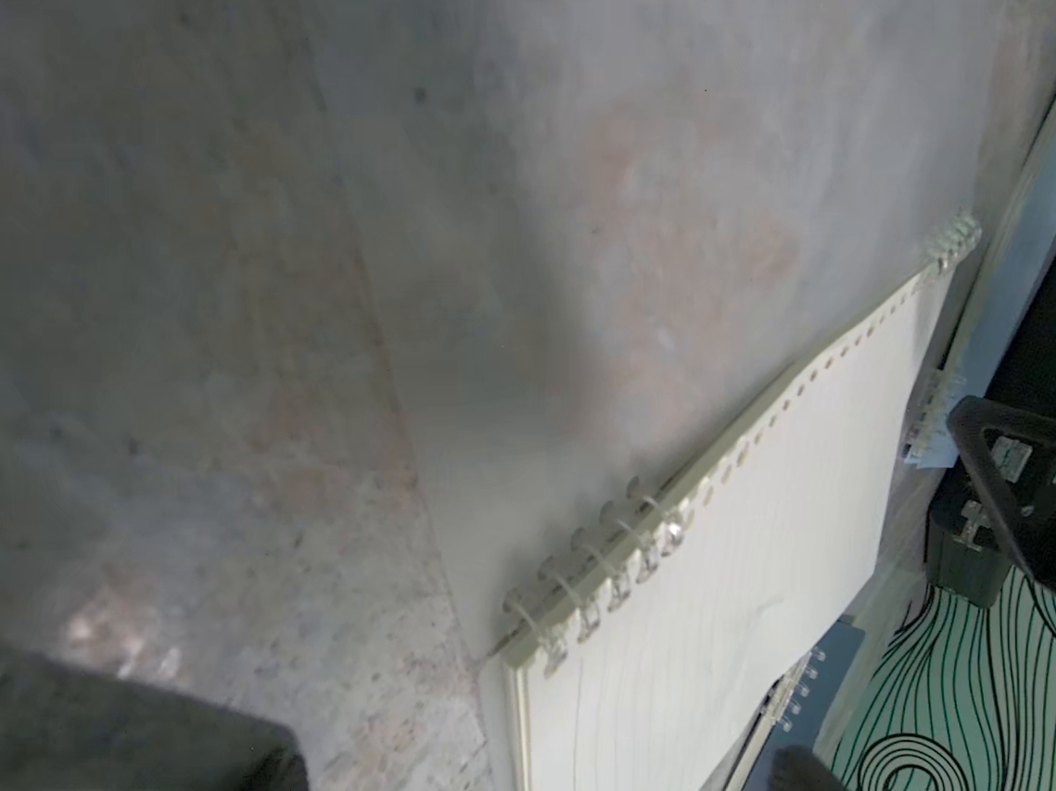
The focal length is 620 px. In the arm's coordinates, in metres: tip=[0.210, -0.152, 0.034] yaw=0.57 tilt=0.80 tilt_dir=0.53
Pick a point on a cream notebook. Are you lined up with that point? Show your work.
Cream notebook: pixel (691, 598)
Going straight down, the gripper lands at: (424, 653)
Offset right in the image ≈ 0.086 m
Offset up in the image ≈ -0.042 m, ignoring height (the point only appears above the landing spot because of the viewpoint)
Image right, in the arm's axes = (cos(yaw), sin(yaw)) = (cos(0.57), sin(0.57)) = (0.842, 0.540)
Image up, in the arm's axes = (-sin(yaw), cos(yaw)) = (-0.540, 0.842)
Move = offset right × image right + offset up × image up = 0.086 × (0.842, 0.540) + (-0.042) × (-0.540, 0.842) = (0.095, 0.011) m
New position = tip + move = (0.210, -0.152) + (0.095, 0.011) = (0.305, -0.141) m
Distance to move = √(0.095² + 0.011²) = 0.096 m
Lined up (within 0.02 m)? 0.096 ≥ 0.02, so no
